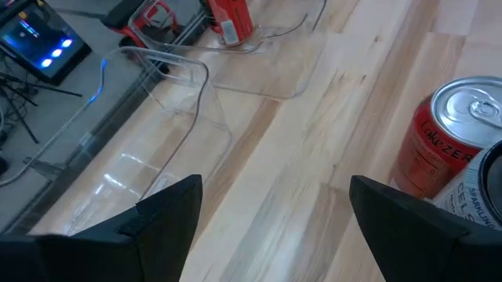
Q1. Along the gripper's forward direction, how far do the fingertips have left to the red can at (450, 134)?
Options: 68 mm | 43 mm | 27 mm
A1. 43 mm

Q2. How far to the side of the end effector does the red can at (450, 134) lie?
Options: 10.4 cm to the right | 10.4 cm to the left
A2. 10.4 cm to the right

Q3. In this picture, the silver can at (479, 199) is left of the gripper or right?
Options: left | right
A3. right

